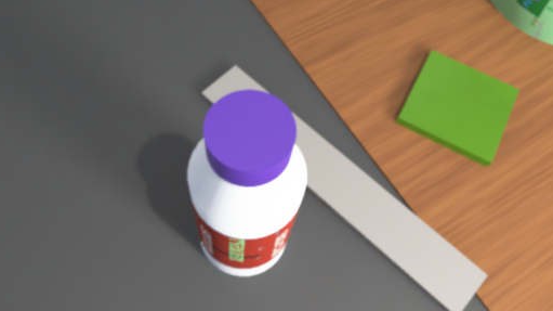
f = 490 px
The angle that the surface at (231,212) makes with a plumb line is 24 deg.
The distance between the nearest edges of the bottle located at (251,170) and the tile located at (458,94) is 0.089 meters.
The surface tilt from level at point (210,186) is 66 deg.
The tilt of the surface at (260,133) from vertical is 90 deg.
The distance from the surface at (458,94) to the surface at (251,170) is 0.193 meters.
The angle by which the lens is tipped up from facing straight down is 26 deg.
